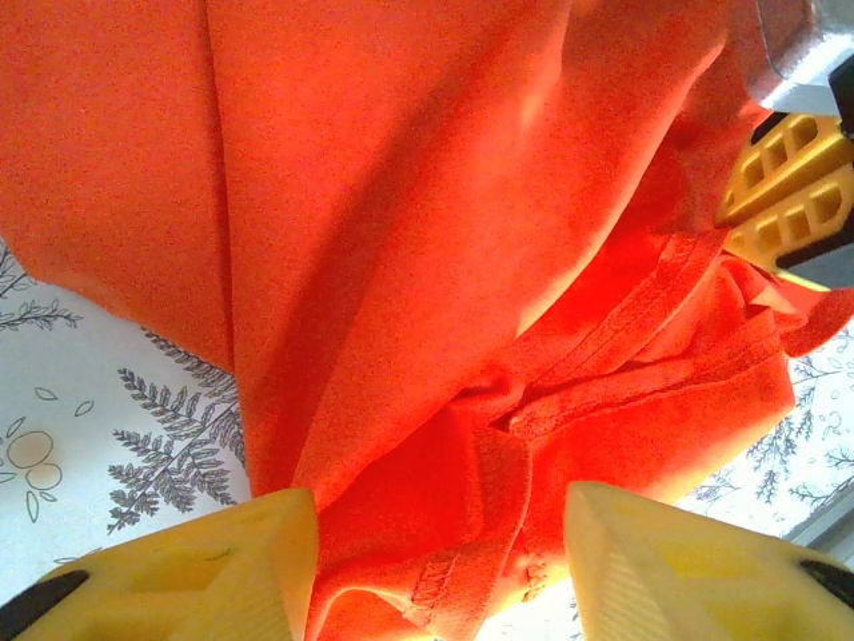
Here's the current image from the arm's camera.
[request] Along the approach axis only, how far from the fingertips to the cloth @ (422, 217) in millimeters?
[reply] Around 105 millimeters
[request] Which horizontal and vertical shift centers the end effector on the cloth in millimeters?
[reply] Left by 5 millimeters, up by 27 millimeters
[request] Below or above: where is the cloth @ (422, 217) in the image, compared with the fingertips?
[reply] Above
